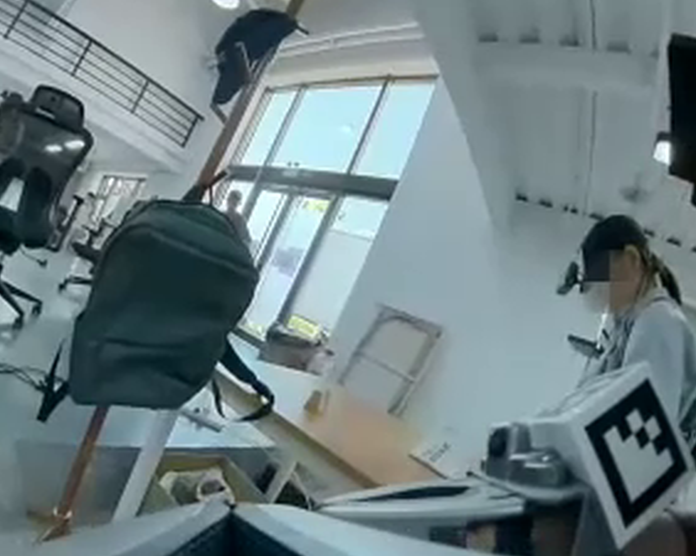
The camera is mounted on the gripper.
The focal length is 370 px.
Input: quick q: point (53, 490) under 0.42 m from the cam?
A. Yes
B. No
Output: B
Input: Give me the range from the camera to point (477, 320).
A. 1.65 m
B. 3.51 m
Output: B
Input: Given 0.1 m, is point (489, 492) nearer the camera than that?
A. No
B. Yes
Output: A
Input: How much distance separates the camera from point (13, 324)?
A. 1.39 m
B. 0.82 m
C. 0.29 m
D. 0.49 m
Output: A
